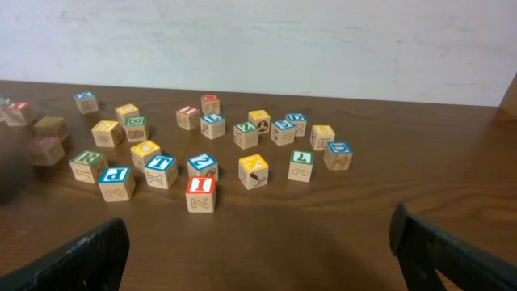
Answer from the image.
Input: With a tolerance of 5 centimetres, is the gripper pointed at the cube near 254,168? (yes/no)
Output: no
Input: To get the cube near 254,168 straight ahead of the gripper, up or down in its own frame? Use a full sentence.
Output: In the gripper frame, pointing straight at the cube near 254,168 requires the gripper to move down.
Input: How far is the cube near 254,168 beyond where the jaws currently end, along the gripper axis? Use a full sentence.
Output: Moving straight along its axis, the tool tip reaches the level of the cube near 254,168 after 8.5 inches.
